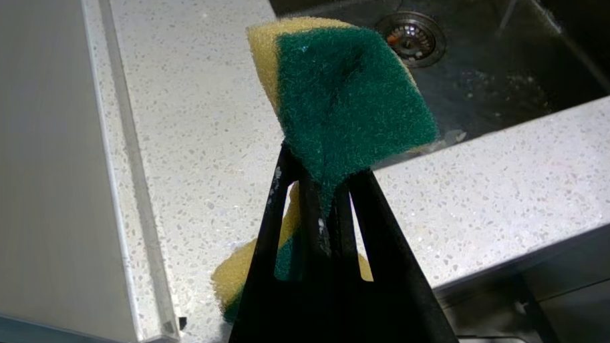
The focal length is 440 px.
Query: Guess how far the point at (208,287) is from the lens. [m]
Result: Depth: 0.326 m.
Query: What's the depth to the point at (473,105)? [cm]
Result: Depth: 66.3 cm.
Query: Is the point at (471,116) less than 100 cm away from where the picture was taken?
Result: yep
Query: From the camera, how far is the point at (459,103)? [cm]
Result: Approximately 66.3 cm.
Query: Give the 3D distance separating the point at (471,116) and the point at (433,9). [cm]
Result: Roughly 22.2 cm in a straight line.
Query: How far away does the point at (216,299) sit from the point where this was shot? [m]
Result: Estimated at 0.322 m.
